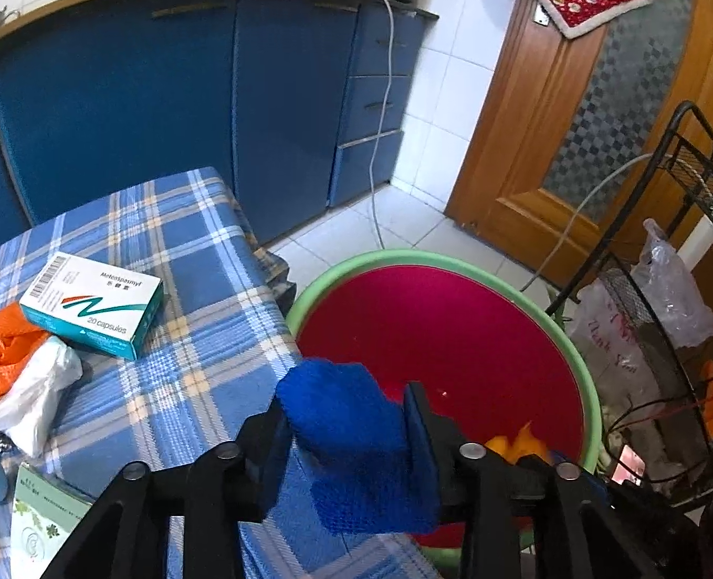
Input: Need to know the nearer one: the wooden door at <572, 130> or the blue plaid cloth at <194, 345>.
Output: blue plaid cloth
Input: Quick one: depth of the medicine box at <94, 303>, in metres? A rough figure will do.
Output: 0.14
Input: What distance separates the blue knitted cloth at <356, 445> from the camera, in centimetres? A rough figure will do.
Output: 9
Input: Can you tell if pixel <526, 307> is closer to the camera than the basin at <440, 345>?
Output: Yes
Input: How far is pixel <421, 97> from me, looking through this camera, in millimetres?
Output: 1068
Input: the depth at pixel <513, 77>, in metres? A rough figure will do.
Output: 0.77
